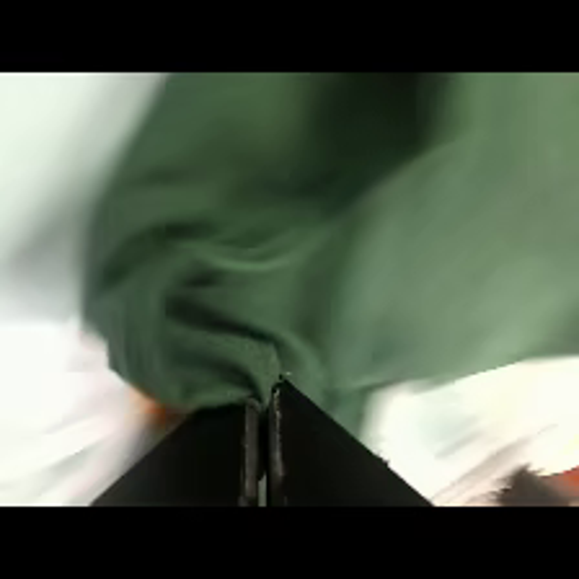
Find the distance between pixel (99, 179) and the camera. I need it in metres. about 0.166 m
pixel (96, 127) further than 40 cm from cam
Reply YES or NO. NO
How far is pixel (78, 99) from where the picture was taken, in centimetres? about 15.3 cm
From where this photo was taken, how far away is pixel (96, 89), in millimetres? about 155 mm
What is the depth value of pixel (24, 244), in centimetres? about 16.0 cm
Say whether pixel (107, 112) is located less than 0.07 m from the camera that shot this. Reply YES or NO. NO
